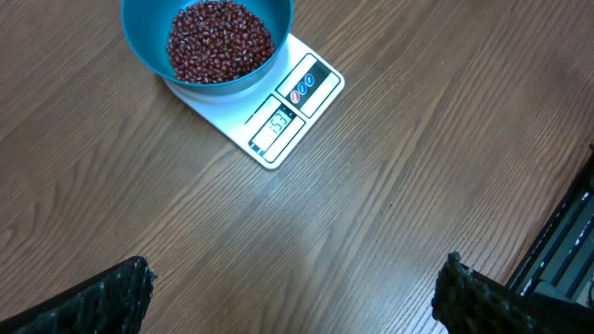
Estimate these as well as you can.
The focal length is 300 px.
Tell me how far into the scene the bowl at (148, 57) sits, measured from the camera. Report lengths in millimeters. Digits only.
305
How far into the scene is the scale at (303, 97), counting from the camera? Report lengths in millimeters. Digits only.
373
Given 200 mm, is the surface at (54, 194) nearer the camera than that? Write 1 for yes and 0 for no.
0
Along the viewing direction, how far away is the surface at (136, 270)? Report lengths in millimeters. Digits only.
87
Tell me the distance from the viewpoint to the surface at (390, 101). Report lengths in millimeters. Digits only.
397
How far is the surface at (119, 112) to the scale at (303, 97)? Report lengths in millimeters. Digits only.
232
If I'm looking through this camera, how far away is the surface at (173, 237)? Report lengths in millimeters. Digits only.
353
